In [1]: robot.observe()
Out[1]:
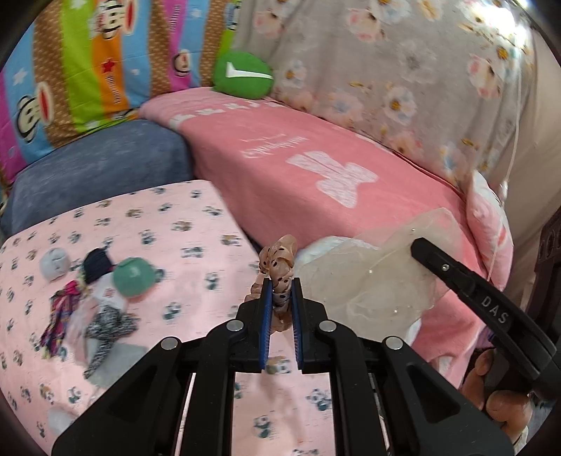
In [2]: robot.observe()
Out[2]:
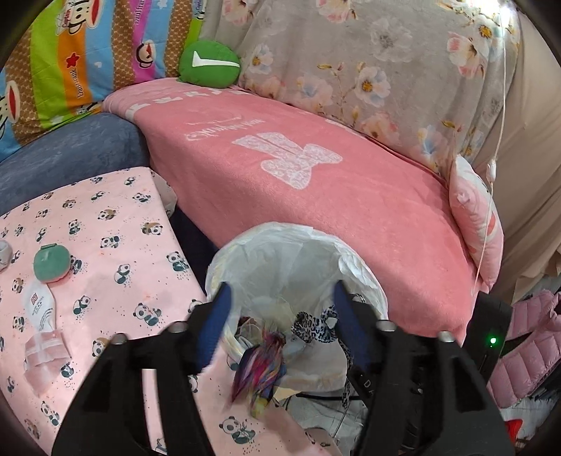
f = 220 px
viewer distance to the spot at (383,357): 6 centimeters
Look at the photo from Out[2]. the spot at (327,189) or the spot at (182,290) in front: the spot at (182,290)
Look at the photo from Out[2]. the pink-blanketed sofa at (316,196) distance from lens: 40 centimeters
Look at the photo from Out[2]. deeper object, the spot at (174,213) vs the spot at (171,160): the spot at (174,213)
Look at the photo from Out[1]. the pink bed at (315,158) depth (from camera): 62 centimeters
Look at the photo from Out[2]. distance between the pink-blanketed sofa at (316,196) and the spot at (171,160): 39 centimeters
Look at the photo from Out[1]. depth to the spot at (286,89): 103 centimeters
